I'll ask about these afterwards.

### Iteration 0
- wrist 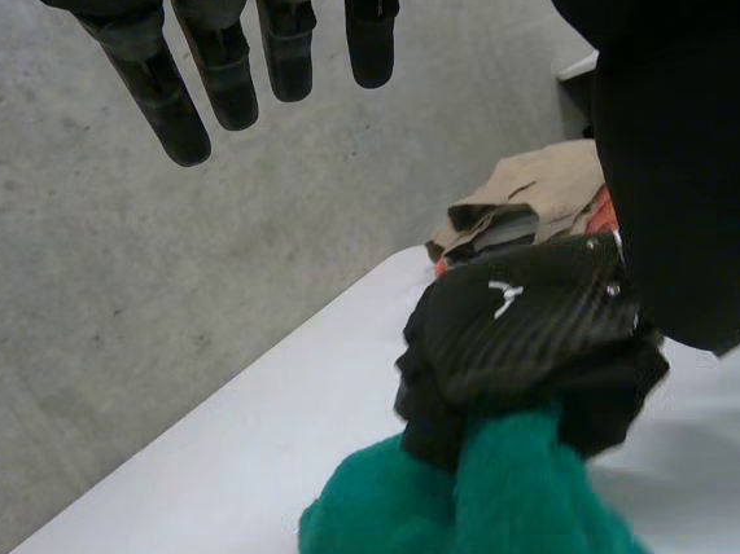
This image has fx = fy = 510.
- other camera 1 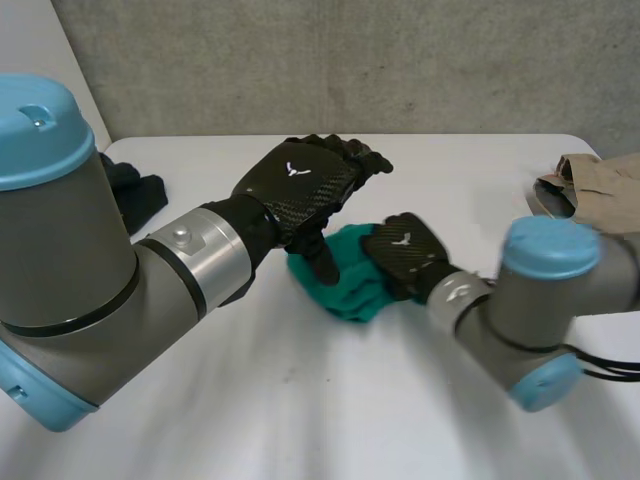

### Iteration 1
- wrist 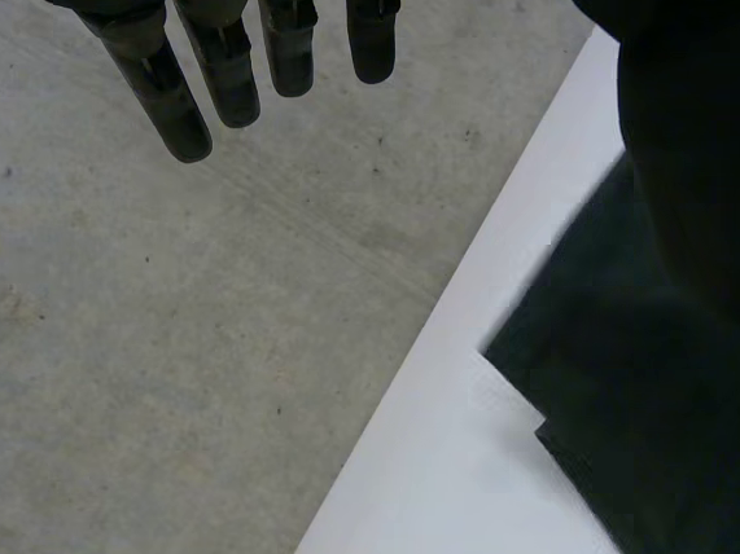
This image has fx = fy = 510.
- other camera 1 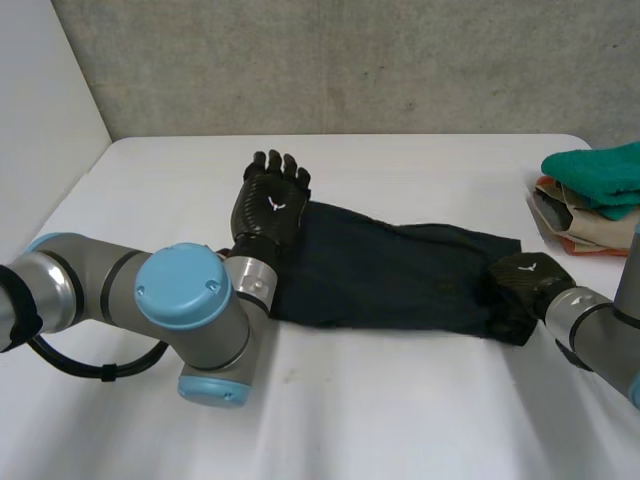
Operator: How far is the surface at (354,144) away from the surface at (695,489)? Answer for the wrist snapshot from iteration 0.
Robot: 80.7 cm
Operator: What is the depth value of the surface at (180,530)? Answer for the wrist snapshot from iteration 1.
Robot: 57.1 cm
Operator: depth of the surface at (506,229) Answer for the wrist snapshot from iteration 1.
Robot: 54.1 cm
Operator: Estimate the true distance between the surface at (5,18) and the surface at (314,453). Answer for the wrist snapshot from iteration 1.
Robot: 59.7 cm
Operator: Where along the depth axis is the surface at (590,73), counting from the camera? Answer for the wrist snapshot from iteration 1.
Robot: 58.5 cm
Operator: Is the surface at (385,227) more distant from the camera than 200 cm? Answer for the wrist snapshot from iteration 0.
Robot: No
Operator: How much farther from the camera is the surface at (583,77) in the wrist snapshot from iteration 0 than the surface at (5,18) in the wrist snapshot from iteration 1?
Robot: 118.8 cm
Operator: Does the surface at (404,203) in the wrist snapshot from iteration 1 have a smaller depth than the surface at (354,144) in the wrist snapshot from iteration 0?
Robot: Yes
